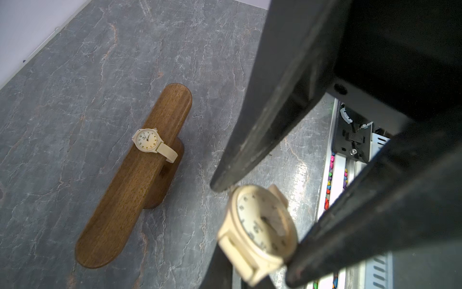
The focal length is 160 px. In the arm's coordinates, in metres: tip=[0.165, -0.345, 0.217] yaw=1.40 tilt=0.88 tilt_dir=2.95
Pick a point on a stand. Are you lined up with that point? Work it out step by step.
Stand: at (129, 190)
Spot straight below the gripper: (233, 234)
Gap right in the image: about -0.135 m
Gap up in the image: about 0.039 m
Image right, in the arm's axes = (cos(yaw), sin(yaw)) = (cos(1.40), sin(1.40)) = (0.170, 0.985)
Image up, in the arm's axes = (-sin(yaw), cos(yaw)) = (-0.985, 0.170)
Move = gap right * image right + gap up * image up = -0.135 * (0.170, 0.985) + 0.039 * (-0.985, 0.170) = (-0.061, -0.126) m
Target = tip + move = (0.165, -0.345) + (-0.061, -0.126) = (0.104, -0.471) m
Distance to move = sqrt((-0.061)^2 + (-0.126)^2) = 0.140 m
Lined up (within 0.02 m)? 0.140 >= 0.02, so no
